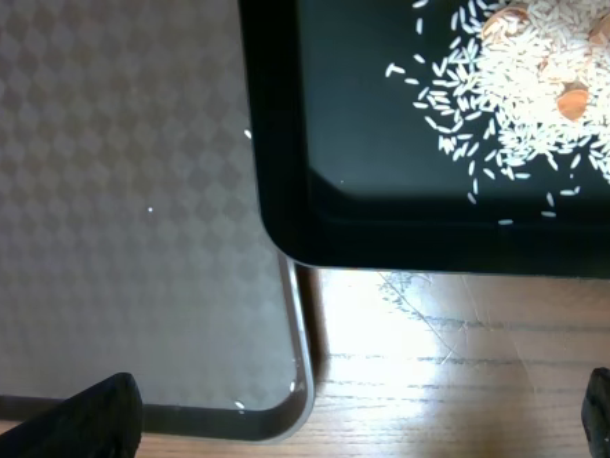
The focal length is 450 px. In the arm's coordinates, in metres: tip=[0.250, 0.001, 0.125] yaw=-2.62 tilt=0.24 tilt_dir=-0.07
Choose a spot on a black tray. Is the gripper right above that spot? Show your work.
Black tray: pixel (365, 206)
Spot straight below the gripper: (406, 248)
Error right in the image ≈ -0.023 m
Error up in the image ≈ 0.014 m
Image right, in the arm's axes = (cos(yaw), sin(yaw)) = (cos(-2.62), sin(-2.62)) = (-0.867, -0.498)
Image up, in the arm's axes = (-sin(yaw), cos(yaw)) = (0.498, -0.867)
Move = error right · image right + error up · image up = -0.023 · (-0.867, -0.498) + 0.014 · (0.498, -0.867) = (0.027, -0.001) m
New position = tip + move = (0.250, 0.001) + (0.027, -0.001) = (0.277, 0.000) m
Distance to move = √(0.027² + (-0.001)²) = 0.027 m
Lined up (within 0.02 m)? 0.027 ≥ 0.02, so no
